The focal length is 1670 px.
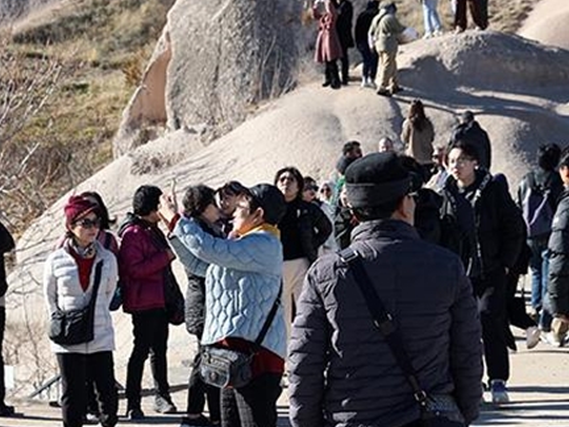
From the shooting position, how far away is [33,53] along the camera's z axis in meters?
40.7

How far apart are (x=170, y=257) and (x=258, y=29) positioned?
16183 mm

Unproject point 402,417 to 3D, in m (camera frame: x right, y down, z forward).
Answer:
(0.39, 0.68, 5.63)

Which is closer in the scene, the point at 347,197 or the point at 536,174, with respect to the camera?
the point at 347,197

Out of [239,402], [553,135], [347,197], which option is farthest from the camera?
[553,135]

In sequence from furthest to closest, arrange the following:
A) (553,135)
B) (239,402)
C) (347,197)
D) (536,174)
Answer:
(553,135) > (536,174) > (239,402) > (347,197)

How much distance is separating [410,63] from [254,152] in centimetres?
308

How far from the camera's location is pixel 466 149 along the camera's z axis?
11.9m

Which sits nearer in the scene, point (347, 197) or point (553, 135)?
point (347, 197)

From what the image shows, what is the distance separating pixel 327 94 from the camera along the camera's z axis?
24.4 metres

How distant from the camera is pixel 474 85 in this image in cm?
2524

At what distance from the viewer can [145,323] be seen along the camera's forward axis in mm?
11522

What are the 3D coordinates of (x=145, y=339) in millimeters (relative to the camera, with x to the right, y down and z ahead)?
(-969, 878, 11655)

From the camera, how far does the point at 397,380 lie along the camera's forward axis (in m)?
5.64

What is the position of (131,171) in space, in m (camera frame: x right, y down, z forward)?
(-2.31, -0.63, 25.15)

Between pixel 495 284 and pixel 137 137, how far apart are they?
17.3 m

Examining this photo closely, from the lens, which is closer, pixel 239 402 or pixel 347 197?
pixel 347 197

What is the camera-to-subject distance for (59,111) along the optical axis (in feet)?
113

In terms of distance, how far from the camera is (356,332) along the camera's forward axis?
5.69 meters

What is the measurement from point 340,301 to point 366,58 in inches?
740

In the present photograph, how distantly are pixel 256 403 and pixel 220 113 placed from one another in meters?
19.3

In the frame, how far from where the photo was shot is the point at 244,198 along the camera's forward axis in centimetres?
808

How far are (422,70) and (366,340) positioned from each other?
19.7 meters
